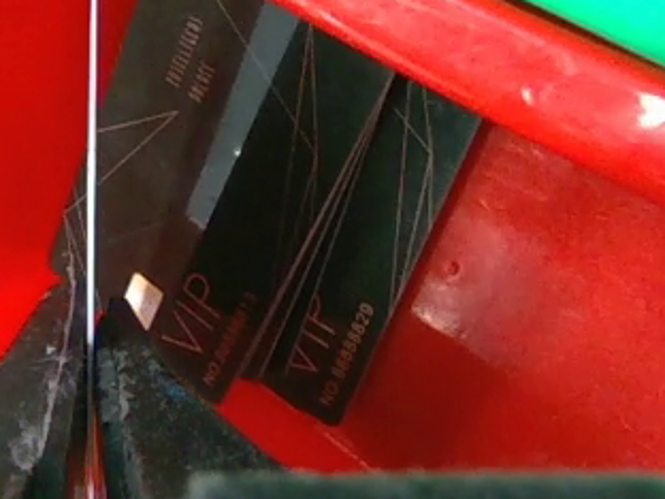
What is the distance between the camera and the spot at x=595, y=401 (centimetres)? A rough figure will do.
18 centimetres

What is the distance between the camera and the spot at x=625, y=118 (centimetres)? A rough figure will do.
9 centimetres

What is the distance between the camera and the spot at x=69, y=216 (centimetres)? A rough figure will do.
20 centimetres

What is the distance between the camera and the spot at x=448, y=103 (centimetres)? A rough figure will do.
17 centimetres

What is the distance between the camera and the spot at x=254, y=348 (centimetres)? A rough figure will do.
19 centimetres

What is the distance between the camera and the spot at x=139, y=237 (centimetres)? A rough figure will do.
19 centimetres

